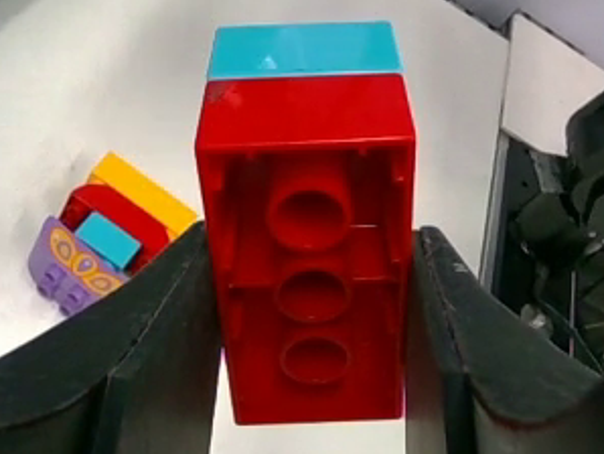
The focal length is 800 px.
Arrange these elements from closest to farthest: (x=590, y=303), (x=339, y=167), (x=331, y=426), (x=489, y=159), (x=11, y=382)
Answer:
(x=11, y=382), (x=339, y=167), (x=331, y=426), (x=590, y=303), (x=489, y=159)

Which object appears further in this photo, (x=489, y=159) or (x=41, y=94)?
(x=489, y=159)

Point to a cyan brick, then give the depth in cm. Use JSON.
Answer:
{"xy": [303, 51], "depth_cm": 12.8}

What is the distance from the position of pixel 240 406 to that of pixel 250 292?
26mm

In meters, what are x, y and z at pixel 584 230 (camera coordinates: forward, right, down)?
(0.566, 0.204, 0.002)

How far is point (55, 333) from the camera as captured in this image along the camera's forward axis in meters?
0.096

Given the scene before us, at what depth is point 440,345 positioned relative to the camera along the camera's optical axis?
91 millimetres

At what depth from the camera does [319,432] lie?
18.44 inches

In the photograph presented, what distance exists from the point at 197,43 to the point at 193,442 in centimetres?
49.2

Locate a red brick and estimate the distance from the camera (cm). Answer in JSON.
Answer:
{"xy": [309, 274], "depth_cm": 13.1}

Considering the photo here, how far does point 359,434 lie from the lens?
0.480 metres

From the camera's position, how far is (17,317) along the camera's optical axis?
0.419 metres

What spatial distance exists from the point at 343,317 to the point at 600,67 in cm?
79.4

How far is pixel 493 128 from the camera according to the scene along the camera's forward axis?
69.2 cm

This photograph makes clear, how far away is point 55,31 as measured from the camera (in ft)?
1.710

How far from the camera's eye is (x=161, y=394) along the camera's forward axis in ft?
0.312

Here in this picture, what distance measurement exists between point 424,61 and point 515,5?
0.600 feet

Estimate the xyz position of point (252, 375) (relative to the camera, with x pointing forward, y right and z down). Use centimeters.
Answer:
(14.3, -0.9, 2.6)

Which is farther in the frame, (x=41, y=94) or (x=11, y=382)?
(x=41, y=94)
